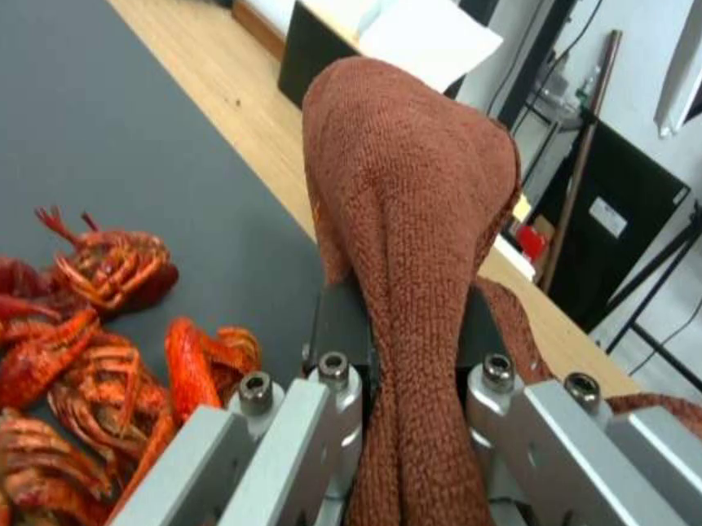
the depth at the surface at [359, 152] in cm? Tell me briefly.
The depth of the surface at [359, 152] is 12.6 centimeters.

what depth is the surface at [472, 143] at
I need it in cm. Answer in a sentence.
The distance from the camera to the surface at [472, 143] comes out to 14.8 centimeters.

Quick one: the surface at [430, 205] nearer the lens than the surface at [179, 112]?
Yes

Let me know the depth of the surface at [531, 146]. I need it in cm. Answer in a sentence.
Looking through the camera, the surface at [531, 146] is about 146.5 centimeters away.

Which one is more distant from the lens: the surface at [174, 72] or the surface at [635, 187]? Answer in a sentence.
Of the surface at [174, 72] and the surface at [635, 187], the one with the larger depth is the surface at [635, 187].

